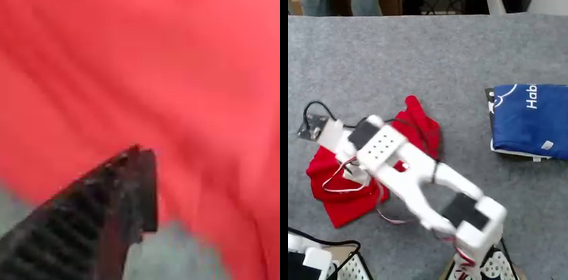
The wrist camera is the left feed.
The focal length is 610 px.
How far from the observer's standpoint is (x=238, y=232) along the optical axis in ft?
0.604

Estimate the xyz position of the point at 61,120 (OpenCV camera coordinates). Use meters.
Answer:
(-0.022, -0.006, 0.175)

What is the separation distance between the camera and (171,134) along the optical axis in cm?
17.0

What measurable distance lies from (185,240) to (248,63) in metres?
0.061

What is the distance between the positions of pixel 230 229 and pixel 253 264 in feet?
0.046

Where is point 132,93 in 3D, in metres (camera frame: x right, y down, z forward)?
(-0.002, -0.012, 0.164)

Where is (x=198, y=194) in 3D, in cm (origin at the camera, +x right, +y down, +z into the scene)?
(1.7, 1.6, 18.0)

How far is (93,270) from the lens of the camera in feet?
0.333

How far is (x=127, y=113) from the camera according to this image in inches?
6.69

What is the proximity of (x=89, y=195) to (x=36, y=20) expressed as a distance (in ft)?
0.205

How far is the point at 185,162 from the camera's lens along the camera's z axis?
0.175 metres

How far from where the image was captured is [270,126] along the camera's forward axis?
6.53 inches

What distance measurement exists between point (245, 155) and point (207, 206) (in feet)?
0.073

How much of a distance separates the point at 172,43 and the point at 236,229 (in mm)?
61

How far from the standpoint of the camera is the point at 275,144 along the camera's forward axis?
168 mm

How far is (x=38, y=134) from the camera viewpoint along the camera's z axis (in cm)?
17.6

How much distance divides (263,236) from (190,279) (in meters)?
0.029

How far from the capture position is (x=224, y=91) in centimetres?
16.2
